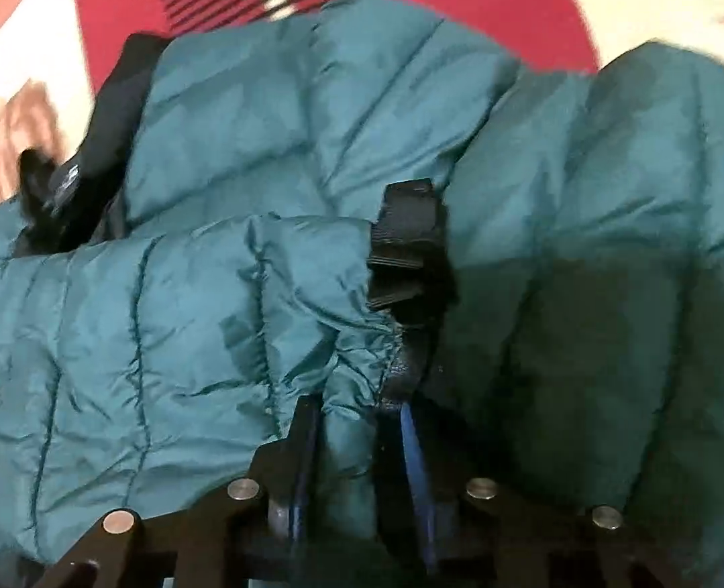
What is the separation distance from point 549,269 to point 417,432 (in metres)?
0.05

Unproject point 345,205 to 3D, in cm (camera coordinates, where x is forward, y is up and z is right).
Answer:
(12.6, 2.7, -0.5)

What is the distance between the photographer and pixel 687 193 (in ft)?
0.23

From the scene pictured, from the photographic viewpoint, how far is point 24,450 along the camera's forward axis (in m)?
0.12

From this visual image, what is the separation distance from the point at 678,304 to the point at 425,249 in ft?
0.19

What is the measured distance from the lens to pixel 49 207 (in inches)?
7.65

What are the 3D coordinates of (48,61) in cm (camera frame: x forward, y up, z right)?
(20.5, 17.7, -23.1)

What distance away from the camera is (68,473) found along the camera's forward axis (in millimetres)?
117

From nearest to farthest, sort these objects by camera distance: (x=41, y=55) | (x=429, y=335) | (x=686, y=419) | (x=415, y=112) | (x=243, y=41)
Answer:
1. (x=686, y=419)
2. (x=429, y=335)
3. (x=415, y=112)
4. (x=243, y=41)
5. (x=41, y=55)

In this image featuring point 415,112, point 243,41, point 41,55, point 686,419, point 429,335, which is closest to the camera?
point 686,419

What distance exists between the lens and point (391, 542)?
87 mm

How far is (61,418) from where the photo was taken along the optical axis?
4.98 inches

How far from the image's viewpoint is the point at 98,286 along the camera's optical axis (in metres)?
0.13

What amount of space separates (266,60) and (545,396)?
153mm

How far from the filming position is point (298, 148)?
0.14 meters

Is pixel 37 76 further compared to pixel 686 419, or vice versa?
pixel 37 76

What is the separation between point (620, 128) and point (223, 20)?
0.639ft

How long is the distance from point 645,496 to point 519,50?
0.17m

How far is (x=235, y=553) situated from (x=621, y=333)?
0.09 metres

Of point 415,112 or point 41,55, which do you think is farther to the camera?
point 41,55

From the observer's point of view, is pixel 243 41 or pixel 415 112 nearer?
pixel 415 112

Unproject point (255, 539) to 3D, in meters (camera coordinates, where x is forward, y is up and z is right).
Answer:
(0.063, -0.044, -0.019)

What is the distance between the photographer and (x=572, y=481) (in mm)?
75
